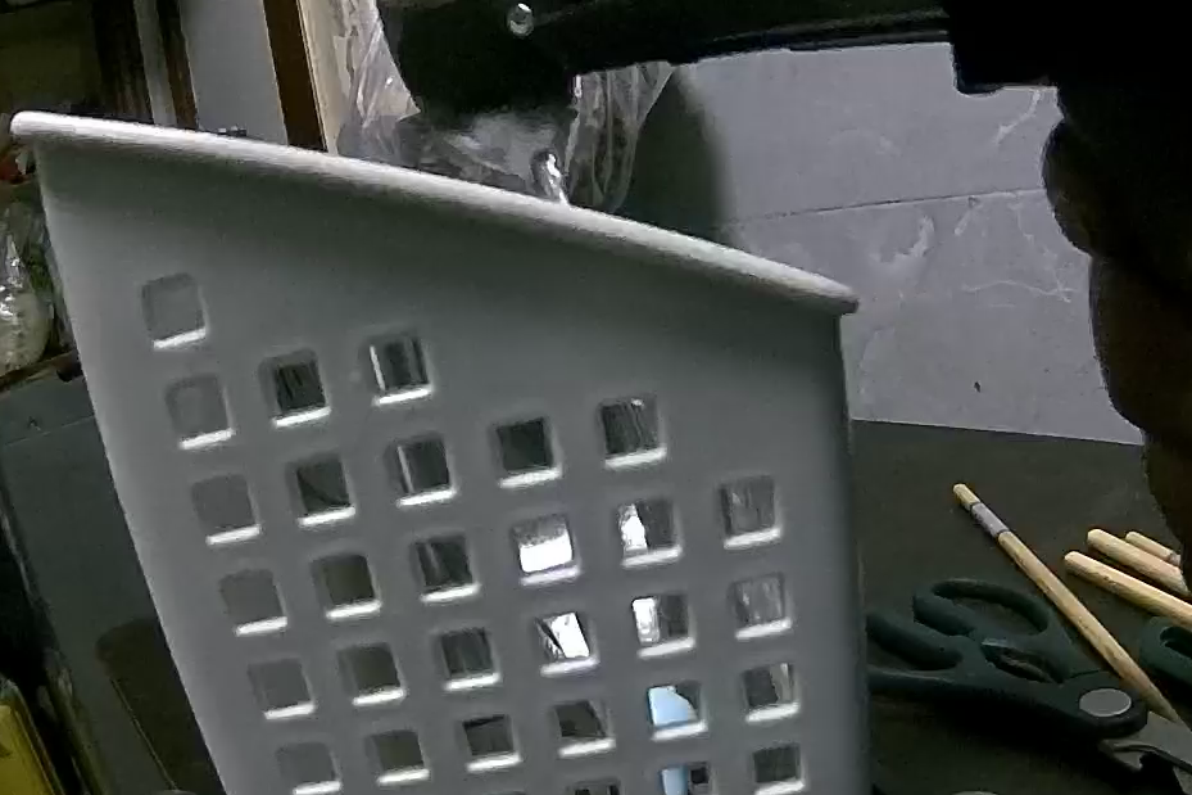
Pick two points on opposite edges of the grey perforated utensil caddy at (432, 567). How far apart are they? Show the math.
Physical size ≈ 6.5 cm
Endpoints: (147, 576), (853, 555)
Apparent size = √((853 - 147)² + (576 - 555)²) = 706 px
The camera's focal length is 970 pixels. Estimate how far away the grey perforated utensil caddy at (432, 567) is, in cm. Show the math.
Distance = focal length · physical size / apparent size = 970 · 6.5 / 706 = 8.9 cm
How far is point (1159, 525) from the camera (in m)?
0.361
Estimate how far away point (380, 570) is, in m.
0.083
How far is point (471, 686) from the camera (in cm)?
8.7
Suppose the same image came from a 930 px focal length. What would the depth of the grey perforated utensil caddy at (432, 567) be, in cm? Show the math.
Distance = focal length · physical size / apparent size = 930 · 6.5 / 706 = 8.6 cm
